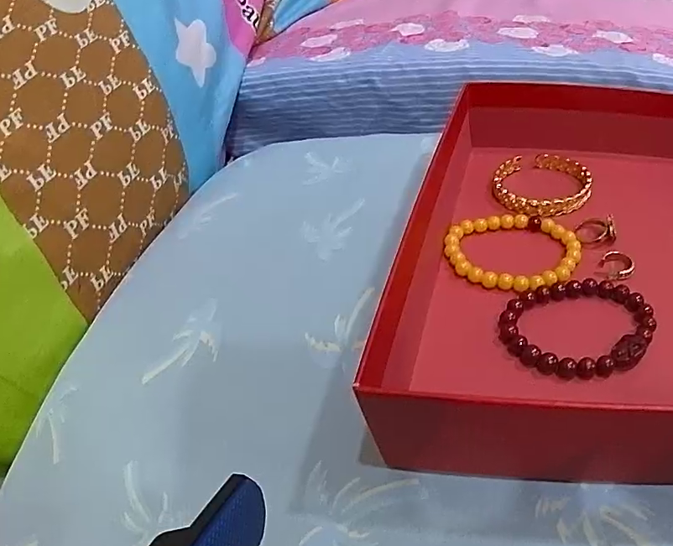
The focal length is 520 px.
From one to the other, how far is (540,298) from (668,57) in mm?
307

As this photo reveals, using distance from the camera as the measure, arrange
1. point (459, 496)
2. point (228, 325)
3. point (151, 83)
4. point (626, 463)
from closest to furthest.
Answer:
point (626, 463) < point (459, 496) < point (228, 325) < point (151, 83)

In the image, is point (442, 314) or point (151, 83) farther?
point (151, 83)

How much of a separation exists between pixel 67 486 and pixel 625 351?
253 mm

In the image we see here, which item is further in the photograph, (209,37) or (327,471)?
(209,37)

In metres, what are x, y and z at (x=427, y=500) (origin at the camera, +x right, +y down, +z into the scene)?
(0.029, 0.078, 0.163)

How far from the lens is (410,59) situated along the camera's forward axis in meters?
0.40

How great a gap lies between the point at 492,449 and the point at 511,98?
238mm

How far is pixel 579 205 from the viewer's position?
0.26 m

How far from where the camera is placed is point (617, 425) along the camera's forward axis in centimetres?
12.2

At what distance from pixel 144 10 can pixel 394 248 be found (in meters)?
0.26

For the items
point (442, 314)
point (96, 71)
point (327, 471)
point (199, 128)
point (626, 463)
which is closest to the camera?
point (626, 463)

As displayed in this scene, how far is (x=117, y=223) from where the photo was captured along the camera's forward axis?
1.037 ft

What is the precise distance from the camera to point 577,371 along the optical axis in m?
0.18

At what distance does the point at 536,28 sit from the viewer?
0.43m

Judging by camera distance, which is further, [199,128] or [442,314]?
[199,128]

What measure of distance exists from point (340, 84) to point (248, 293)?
22.8 centimetres

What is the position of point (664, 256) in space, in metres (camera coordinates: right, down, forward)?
(0.162, -0.012, 0.221)

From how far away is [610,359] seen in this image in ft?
0.58

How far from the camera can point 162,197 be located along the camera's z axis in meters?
0.35

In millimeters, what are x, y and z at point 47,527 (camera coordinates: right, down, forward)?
(-140, 106, 189)

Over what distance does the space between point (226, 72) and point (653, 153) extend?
0.35 metres

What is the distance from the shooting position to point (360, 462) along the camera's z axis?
0.18m
